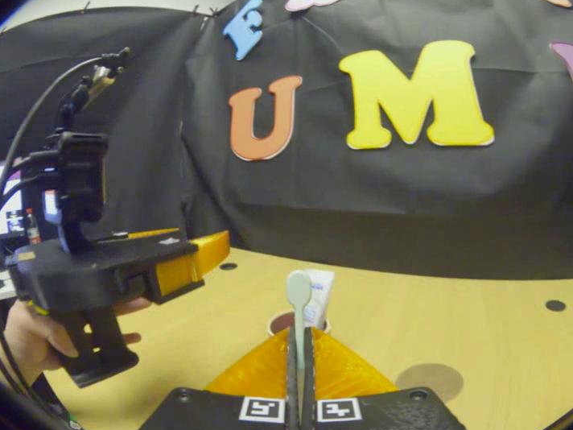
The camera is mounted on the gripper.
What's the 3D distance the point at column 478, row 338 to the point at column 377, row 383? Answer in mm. 356mm
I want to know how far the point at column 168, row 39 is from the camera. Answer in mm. 956mm
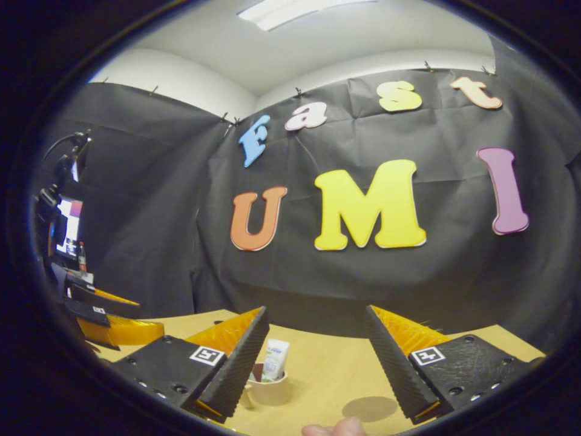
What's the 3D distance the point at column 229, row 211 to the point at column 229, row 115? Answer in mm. 1118mm
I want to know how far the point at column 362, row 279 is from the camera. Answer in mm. 511mm
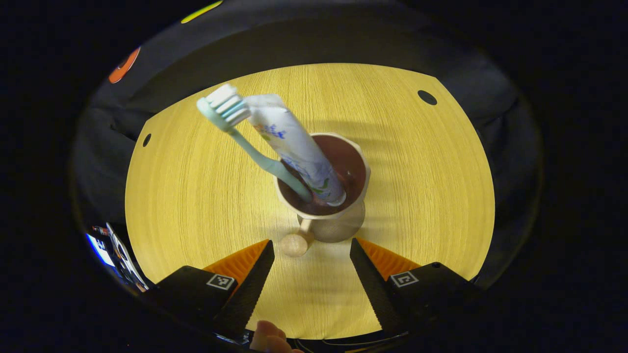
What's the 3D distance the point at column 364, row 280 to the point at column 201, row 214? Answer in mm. 366mm
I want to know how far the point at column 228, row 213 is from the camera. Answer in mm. 297mm
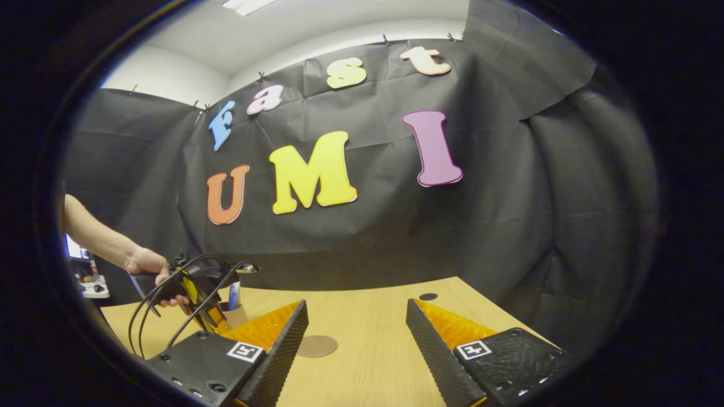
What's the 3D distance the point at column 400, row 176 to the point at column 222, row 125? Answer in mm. 1203mm
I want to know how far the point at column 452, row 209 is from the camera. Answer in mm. 592mm
